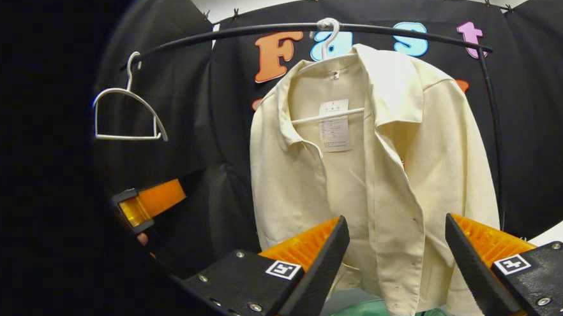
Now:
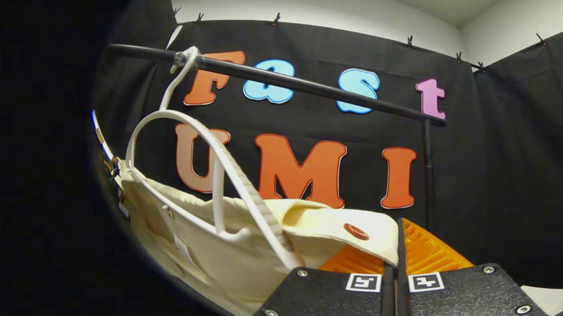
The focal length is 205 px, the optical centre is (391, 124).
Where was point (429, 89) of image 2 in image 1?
[469, 30]
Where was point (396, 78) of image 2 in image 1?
[439, 24]
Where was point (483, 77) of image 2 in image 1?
[513, 16]
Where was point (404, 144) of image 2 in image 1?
[456, 77]
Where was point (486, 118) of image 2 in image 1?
[522, 53]
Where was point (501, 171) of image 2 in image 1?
[542, 98]
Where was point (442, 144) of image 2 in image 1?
[490, 76]
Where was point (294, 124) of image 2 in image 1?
hidden
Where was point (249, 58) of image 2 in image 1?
[306, 32]
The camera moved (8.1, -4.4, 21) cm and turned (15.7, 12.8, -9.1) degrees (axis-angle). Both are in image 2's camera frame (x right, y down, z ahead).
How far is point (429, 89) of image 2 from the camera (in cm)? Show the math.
In image 1: (469, 30)
Lens distortion: too large to triangulate
Depth by eye: about 110.0 cm
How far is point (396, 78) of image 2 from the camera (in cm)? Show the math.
In image 1: (439, 24)
Lens distortion: too large to triangulate
Depth by eye: about 105.3 cm
